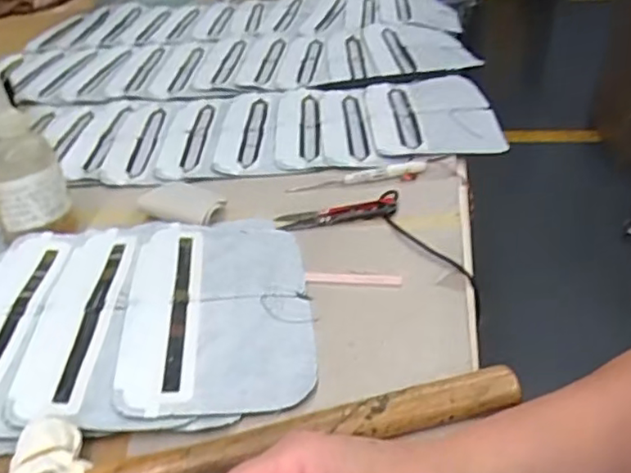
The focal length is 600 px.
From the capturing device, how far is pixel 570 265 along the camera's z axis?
179.2 centimetres

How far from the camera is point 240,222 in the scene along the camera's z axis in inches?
20.91

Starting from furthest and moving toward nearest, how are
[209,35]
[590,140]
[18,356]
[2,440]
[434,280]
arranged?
[590,140]
[209,35]
[434,280]
[18,356]
[2,440]

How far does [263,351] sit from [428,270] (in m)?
0.14

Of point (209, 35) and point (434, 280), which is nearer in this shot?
point (434, 280)

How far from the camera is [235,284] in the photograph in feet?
1.50

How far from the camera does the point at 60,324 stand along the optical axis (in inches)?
16.76

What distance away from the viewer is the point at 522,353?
1839 millimetres

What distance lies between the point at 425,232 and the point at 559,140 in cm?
180.5

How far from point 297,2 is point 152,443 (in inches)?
35.91

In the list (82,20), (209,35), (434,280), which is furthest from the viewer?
(82,20)

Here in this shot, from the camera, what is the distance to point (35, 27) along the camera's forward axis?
1299mm

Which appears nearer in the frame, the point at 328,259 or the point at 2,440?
the point at 2,440

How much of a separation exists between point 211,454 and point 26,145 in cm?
32.7

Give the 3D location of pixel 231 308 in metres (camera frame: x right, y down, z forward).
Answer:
(-0.061, 0.052, 0.435)

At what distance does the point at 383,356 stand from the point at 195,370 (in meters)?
0.12

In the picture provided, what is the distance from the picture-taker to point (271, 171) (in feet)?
1.99

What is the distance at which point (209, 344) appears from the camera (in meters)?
0.41

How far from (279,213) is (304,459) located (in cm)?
31.3

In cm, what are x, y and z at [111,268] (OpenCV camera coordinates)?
(-16.2, 2.5, 47.2)

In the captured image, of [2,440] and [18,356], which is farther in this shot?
[18,356]

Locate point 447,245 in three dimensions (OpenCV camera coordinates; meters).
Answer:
(0.101, 0.007, 0.474)

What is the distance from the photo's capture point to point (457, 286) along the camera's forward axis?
0.44 m
